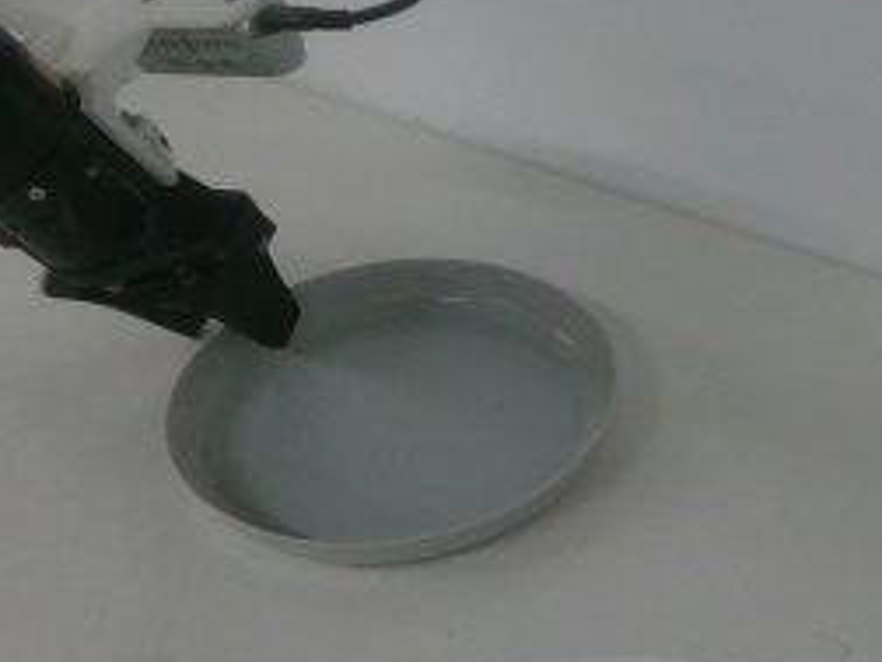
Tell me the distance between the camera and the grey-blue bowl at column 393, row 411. around 25.8 in
